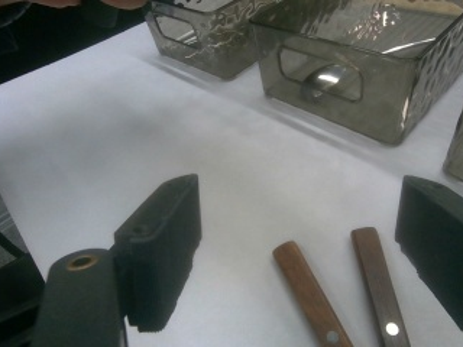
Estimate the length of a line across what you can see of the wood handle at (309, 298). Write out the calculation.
Physical size: about 1.3 cm
Edge pixels: (300, 304), (321, 292)
Apparent size = sqrt((321 - 300)^2 + (304 - 292)^2) = 24 px
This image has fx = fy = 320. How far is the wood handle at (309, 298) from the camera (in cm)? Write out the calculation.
Distance from the camera = focal length * physical size / apparent size = 320 * 1.3 / 24 = 17.3 cm
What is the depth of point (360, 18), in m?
0.406
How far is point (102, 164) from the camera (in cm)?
29.0
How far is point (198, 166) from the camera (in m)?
0.270
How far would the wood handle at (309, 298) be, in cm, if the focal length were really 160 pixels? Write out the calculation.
Distance from the camera = focal length * physical size / apparent size = 160 * 1.3 / 24 = 8.7 cm
